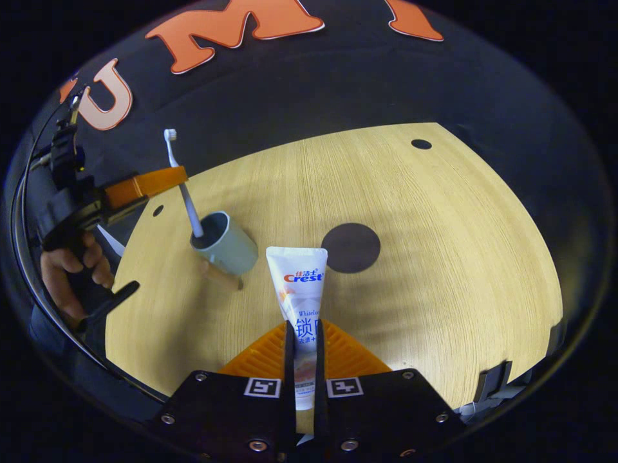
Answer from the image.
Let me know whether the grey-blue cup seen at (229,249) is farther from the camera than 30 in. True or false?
false
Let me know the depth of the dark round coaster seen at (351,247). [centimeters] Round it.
32
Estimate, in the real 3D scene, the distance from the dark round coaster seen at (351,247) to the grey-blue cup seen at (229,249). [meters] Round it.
0.19
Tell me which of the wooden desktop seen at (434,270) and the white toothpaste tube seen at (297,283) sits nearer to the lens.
white toothpaste tube
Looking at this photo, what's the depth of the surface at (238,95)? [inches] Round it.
15
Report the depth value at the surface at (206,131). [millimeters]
454
